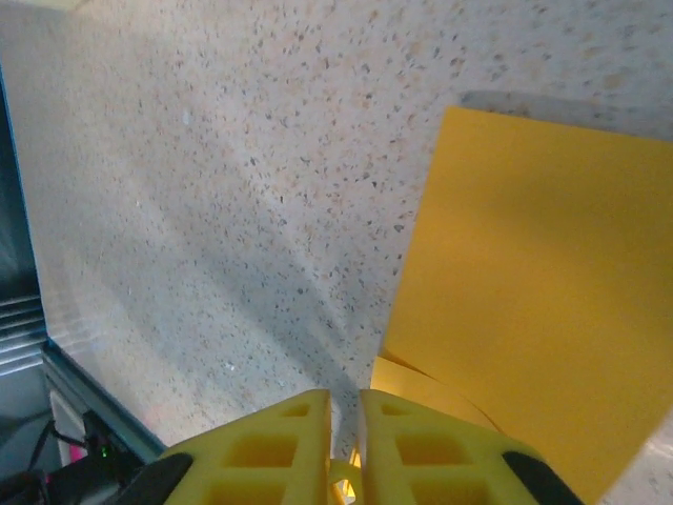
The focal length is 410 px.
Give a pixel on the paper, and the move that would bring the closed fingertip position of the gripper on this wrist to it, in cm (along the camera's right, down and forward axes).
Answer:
[536, 295], offset (6.3, -2.2, 3.9)

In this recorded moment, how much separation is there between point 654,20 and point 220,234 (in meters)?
0.221

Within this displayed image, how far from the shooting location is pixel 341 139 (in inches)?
7.08

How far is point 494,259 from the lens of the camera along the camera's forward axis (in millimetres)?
140

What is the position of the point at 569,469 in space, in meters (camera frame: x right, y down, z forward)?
(0.076, 0.070, 0.133)

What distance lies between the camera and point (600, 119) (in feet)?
0.381

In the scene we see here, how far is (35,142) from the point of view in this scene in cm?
49.4

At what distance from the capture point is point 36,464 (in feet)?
2.090

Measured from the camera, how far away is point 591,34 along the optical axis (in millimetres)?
114

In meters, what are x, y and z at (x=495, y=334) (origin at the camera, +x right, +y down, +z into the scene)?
(0.055, 0.027, 0.143)

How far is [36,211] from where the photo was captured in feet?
1.788

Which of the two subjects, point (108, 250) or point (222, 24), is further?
point (108, 250)

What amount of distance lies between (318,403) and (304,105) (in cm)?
14.8

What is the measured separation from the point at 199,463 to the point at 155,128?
27.9cm

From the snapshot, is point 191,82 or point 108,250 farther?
point 108,250

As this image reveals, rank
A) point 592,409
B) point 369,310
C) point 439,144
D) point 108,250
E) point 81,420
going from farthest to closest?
point 81,420, point 108,250, point 369,310, point 439,144, point 592,409

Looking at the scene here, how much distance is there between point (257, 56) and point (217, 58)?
3.6 cm

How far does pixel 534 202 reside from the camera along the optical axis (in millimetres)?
128
